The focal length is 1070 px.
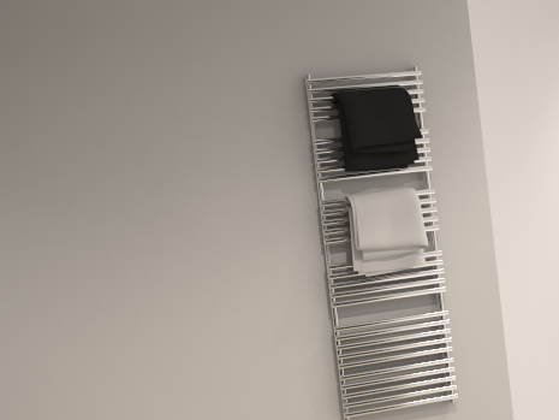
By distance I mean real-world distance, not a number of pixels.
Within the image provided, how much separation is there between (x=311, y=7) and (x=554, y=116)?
2374mm

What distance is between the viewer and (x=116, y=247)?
3696 millimetres

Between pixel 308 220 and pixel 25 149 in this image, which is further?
pixel 308 220

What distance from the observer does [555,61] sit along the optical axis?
5.91 meters

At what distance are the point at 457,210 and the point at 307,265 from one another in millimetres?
664

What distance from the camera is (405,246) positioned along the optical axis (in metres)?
4.00

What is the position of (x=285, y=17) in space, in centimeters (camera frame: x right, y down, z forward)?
(2, -71, 398)

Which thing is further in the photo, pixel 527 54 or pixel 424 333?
pixel 527 54

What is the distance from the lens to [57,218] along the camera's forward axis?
11.9 feet

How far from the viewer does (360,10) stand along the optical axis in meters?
4.10

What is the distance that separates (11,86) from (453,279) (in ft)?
6.00

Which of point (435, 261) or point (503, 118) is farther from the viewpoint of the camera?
point (503, 118)

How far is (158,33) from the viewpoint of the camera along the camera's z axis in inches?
149

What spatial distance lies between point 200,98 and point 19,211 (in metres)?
0.77

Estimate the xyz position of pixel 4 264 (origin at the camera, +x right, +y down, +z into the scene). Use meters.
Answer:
(-0.93, 0.18, 3.54)

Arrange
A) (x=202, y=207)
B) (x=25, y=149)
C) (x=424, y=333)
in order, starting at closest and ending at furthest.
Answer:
(x=25, y=149)
(x=202, y=207)
(x=424, y=333)

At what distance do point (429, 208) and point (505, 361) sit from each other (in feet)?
2.26

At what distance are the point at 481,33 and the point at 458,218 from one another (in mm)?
2584

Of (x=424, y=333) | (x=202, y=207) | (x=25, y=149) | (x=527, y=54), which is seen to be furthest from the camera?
(x=527, y=54)

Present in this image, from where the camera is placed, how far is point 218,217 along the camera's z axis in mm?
3846

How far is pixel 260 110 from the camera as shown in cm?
393

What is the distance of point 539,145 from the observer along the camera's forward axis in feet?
20.0

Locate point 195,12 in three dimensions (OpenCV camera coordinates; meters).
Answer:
(-0.30, -0.71, 3.85)
